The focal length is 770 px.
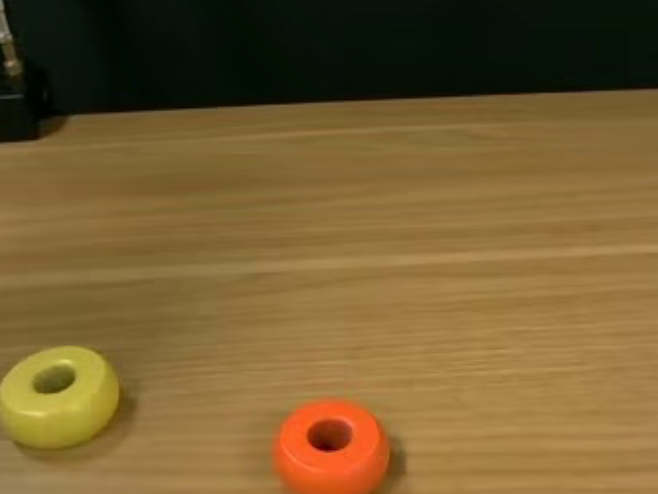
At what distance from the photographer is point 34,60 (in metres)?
0.686

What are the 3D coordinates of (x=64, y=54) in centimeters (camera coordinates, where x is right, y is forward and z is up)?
(-23.1, 68.5, 16.7)

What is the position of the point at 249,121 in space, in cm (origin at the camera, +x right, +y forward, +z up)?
(-6.0, 59.2, 9.4)

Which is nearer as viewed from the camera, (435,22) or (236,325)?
(236,325)

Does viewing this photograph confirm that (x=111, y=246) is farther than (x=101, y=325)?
Yes

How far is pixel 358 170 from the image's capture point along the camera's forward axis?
1.679 feet

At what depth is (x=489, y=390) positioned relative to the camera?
0.328 meters

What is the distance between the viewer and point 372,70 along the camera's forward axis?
2.229ft

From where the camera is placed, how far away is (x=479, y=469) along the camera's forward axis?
0.290 metres

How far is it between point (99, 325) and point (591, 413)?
23.4cm

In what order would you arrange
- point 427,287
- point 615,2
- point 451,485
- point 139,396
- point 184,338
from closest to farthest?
1. point 451,485
2. point 139,396
3. point 184,338
4. point 427,287
5. point 615,2

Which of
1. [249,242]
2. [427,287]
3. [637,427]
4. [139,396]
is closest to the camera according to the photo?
[637,427]

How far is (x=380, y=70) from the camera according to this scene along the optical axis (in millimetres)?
679

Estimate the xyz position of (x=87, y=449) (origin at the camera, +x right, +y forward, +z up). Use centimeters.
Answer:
(-9.9, 30.8, -8.3)

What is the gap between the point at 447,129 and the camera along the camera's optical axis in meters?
0.563

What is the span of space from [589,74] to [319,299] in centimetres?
40.2

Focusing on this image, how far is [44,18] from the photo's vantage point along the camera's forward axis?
672mm

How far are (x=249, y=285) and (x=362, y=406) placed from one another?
0.109 meters

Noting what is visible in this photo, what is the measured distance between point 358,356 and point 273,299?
2.48 inches

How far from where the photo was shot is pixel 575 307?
14.82 inches

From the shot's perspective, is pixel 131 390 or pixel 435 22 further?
pixel 435 22

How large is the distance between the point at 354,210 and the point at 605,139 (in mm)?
198

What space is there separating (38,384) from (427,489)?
167 mm
